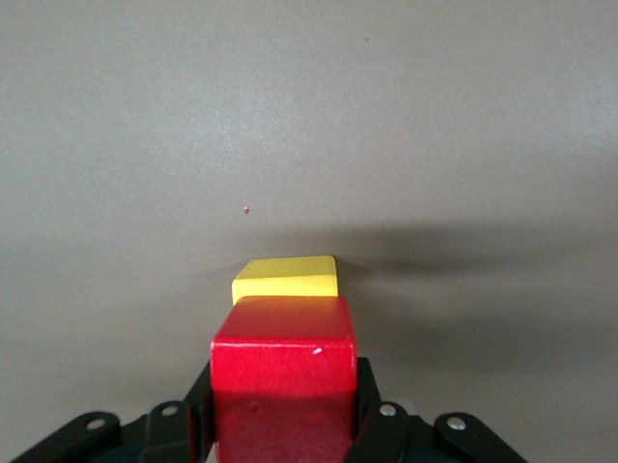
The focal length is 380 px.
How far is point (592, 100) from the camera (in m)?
0.20
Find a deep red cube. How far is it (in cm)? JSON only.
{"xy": [282, 377], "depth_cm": 12.8}
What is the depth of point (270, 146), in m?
0.21
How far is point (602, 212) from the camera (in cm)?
21.1
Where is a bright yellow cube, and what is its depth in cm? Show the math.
Position in the image: (287, 278)
Edge pixels: (231, 282), (336, 274)
Size in the image = sqrt((336 - 231)^2 + (282 - 274)^2) = 105 px
Physical size ≈ 4.9 cm
Distance from the camera = focal length * physical size / size in the image = 380 * 4.9 / 105 = 17.7 cm
